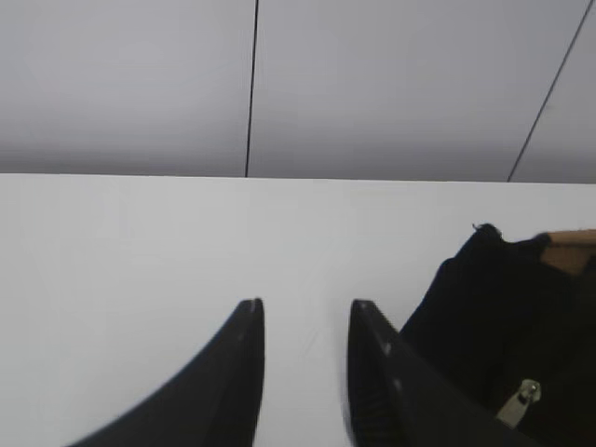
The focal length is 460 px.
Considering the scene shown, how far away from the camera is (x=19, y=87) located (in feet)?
1.713

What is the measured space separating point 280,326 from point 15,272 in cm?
24.2

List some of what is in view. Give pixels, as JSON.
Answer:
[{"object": "zipper", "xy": [521, 403]}]

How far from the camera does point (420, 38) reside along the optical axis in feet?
1.784

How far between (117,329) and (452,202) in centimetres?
38.9

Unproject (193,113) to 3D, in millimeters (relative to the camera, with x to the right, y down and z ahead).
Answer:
(-133, -121, 569)

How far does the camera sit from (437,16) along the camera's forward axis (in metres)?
0.530

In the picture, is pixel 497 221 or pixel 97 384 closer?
pixel 97 384

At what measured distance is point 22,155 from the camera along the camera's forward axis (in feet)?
1.901

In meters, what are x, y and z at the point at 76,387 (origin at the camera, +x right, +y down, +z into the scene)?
(-0.157, 0.124, 0.323)

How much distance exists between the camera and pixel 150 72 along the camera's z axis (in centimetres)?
52.9

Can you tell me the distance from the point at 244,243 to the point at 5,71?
13.03 inches

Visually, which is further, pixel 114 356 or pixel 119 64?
pixel 119 64

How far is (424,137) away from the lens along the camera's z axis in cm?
63.0

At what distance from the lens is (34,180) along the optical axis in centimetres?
52.4

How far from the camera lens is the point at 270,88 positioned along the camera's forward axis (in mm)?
560

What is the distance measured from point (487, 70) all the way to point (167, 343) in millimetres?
493

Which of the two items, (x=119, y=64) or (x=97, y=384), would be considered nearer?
(x=97, y=384)
